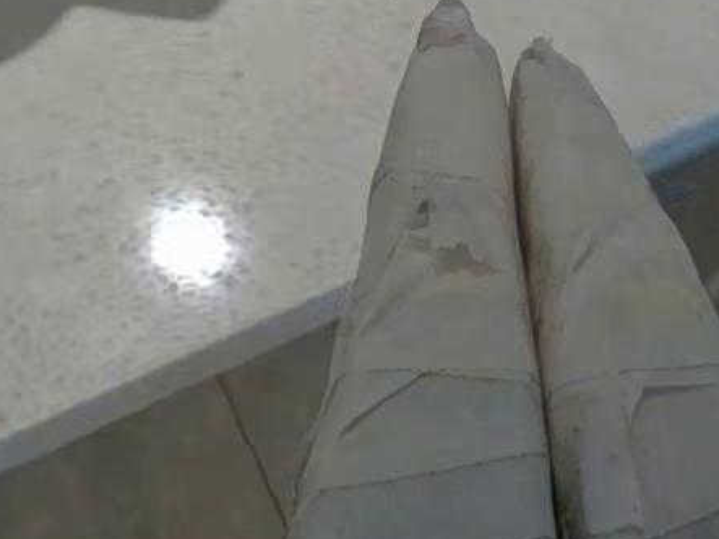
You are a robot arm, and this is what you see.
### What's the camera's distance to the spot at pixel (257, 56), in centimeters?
41.7 centimeters

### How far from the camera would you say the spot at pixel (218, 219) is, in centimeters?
39.1 centimeters

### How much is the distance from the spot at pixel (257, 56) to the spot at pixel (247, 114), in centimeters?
2.7 centimeters

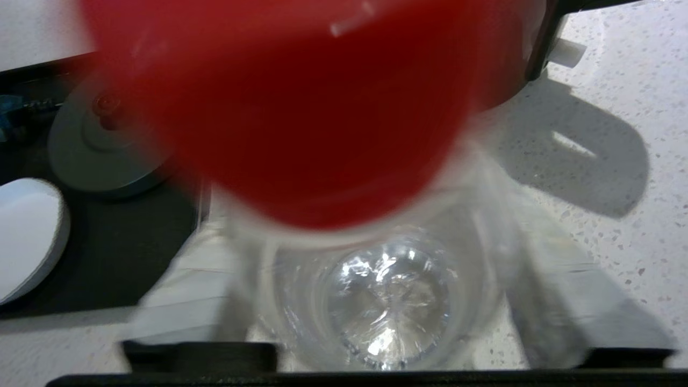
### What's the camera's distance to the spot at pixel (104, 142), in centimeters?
26.0 centimeters

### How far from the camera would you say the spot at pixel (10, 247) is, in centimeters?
24.4 centimeters

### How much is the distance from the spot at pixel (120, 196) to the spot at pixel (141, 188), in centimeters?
1.8 centimeters

